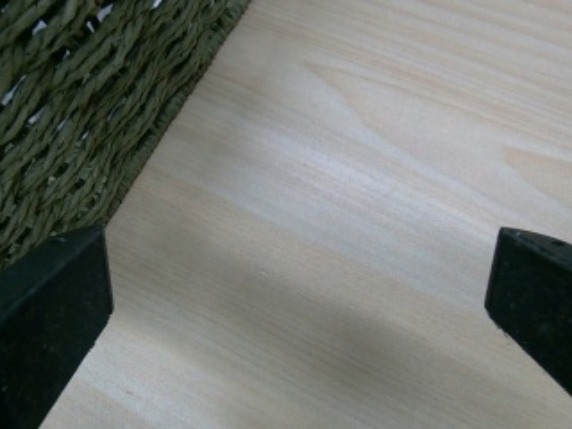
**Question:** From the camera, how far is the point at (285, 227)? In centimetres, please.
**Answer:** around 14.7 centimetres

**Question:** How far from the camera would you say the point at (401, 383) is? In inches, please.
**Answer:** around 5.2 inches

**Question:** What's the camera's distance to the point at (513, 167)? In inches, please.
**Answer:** around 6.0 inches

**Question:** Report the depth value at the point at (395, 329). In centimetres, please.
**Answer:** around 13.7 centimetres

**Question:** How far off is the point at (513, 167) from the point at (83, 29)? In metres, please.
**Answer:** around 0.153 metres

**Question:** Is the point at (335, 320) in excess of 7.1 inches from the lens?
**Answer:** no

